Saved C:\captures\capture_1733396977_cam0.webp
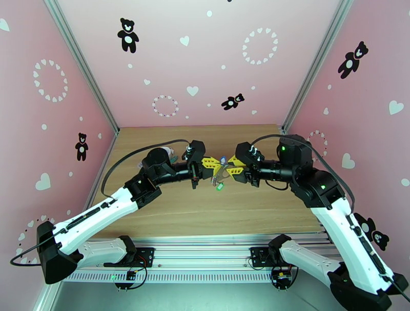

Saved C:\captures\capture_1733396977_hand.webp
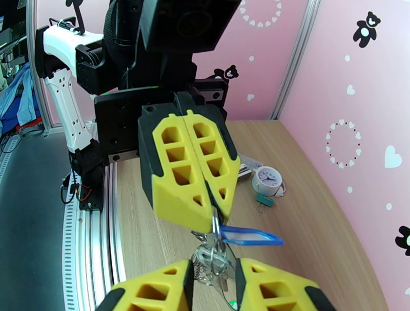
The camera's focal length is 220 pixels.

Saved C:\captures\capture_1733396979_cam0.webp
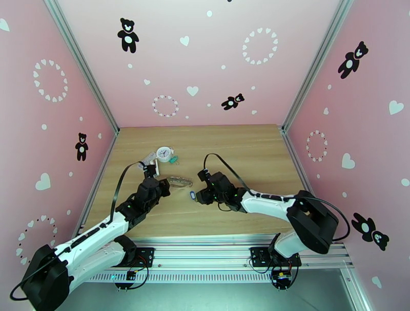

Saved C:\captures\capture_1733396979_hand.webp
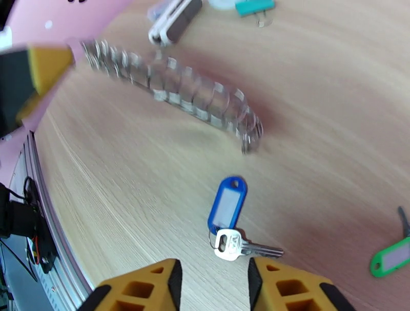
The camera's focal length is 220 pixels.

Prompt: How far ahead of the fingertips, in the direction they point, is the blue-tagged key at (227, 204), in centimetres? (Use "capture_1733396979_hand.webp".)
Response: 7.7cm

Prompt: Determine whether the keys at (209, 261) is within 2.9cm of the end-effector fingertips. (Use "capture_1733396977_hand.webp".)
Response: yes

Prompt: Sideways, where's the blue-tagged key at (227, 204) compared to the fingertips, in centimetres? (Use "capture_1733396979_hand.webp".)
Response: 1.0cm to the right

